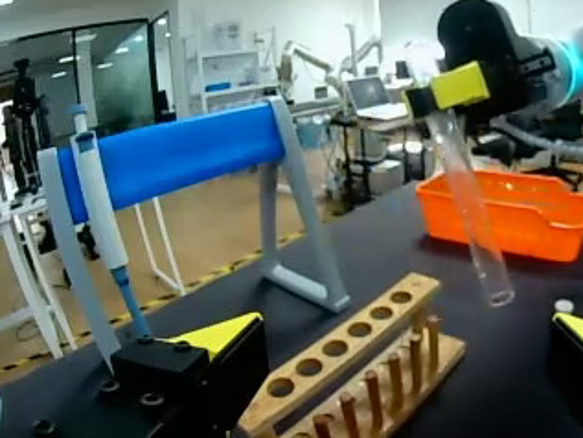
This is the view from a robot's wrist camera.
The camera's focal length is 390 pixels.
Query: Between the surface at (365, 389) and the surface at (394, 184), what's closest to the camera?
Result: the surface at (365, 389)
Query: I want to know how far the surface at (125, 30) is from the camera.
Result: 202 in
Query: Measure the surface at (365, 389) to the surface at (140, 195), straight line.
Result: 11 in
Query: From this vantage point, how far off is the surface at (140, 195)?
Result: 14 in
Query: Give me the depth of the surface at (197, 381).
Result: 4 in
